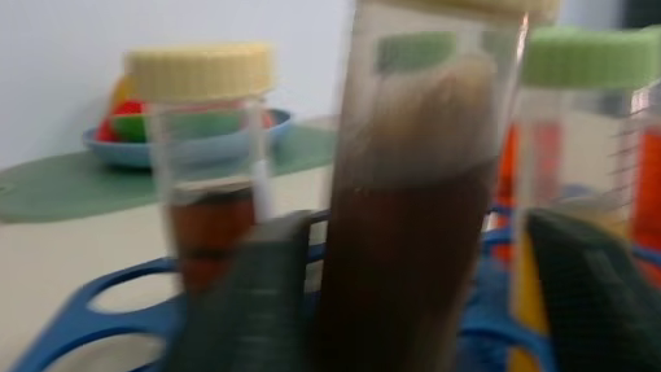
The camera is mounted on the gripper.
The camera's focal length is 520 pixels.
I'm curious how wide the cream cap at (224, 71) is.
about 1.3 centimeters

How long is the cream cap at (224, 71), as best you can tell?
about 3.5 centimeters

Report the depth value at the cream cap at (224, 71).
about 12.0 centimeters

